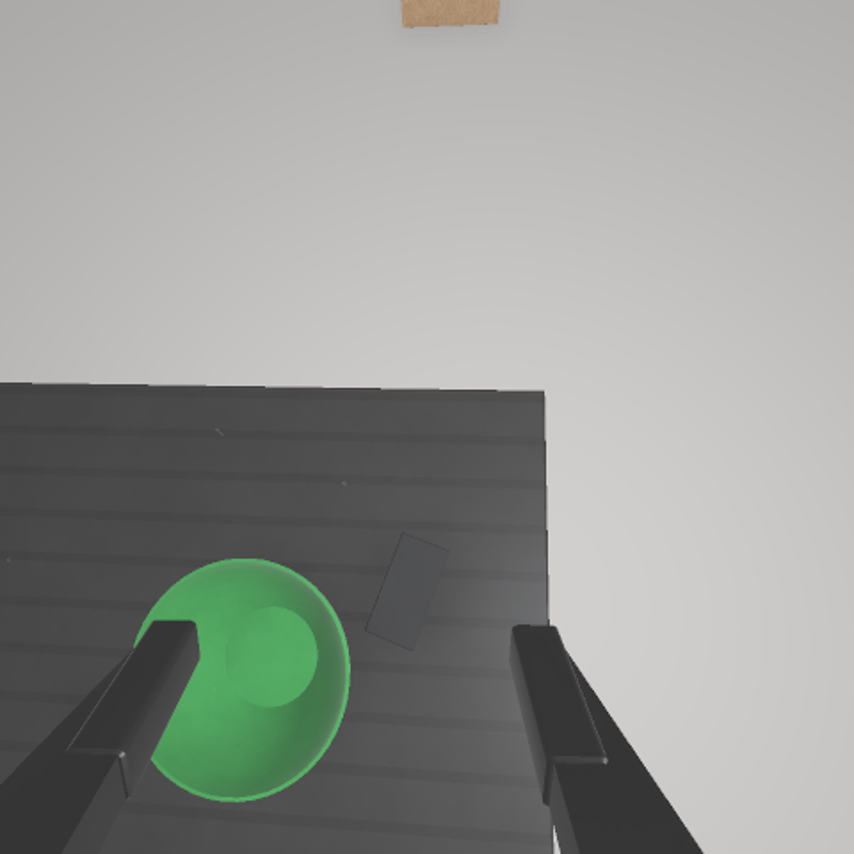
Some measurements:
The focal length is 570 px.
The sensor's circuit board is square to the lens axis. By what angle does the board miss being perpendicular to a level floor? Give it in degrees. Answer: 77
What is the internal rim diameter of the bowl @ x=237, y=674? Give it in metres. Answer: 0.130
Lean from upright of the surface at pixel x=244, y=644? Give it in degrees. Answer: 90
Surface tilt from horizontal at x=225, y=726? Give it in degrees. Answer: 59
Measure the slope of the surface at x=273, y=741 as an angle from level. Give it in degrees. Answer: 60
